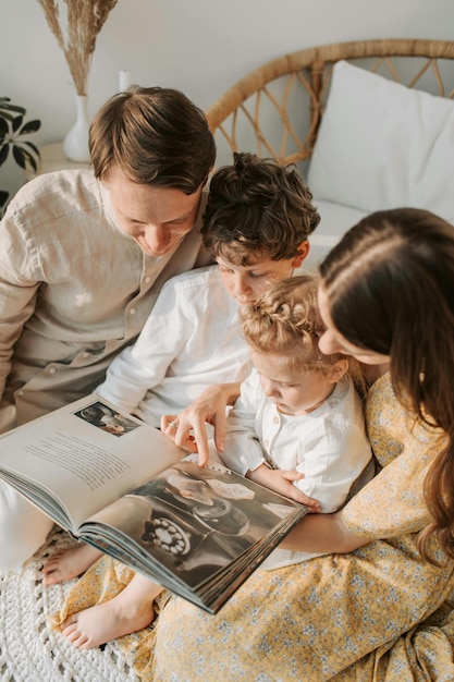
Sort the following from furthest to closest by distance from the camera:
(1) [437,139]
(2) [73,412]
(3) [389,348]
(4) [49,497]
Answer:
(1) [437,139]
(2) [73,412]
(4) [49,497]
(3) [389,348]

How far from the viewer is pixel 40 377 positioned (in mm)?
1351

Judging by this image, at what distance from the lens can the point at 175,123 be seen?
3.33 feet

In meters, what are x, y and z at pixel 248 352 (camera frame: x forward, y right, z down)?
(1.27, 0.04, 0.02)

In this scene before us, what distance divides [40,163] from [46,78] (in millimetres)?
268

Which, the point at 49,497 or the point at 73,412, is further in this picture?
the point at 73,412

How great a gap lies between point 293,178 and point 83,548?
787 mm

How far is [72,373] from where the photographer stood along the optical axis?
1368mm

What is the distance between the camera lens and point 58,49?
1.83 meters

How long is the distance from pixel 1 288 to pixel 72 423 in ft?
1.02

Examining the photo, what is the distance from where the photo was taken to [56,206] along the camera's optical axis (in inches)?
46.1

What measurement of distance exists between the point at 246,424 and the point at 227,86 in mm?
1398

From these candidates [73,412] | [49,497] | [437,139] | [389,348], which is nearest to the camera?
[389,348]

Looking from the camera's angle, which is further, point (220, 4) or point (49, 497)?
point (220, 4)

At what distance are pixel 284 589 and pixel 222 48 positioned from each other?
1.70m

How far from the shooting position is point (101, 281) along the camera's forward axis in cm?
125

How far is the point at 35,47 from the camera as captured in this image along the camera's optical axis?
1792 millimetres

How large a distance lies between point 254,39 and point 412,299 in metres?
1.72

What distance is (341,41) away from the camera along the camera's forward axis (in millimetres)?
2232

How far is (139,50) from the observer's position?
194 cm

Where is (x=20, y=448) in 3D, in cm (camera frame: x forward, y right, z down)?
(99, -31, 16)

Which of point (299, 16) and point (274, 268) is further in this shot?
point (299, 16)

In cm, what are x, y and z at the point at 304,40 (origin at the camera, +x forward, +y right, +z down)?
(219, 26, -101)
